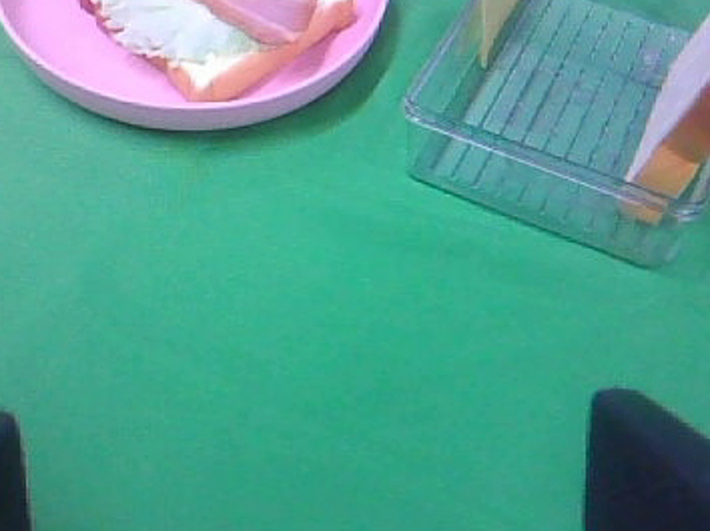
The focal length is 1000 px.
- Which direction, right or left, takes the gripper closer to the sandwich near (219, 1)?
A. right
B. left
- B. left
- In this image, should the gripper shift left or right to widen the gap between itself and the plate near (63, 45)?
A. left
B. right
- B. right
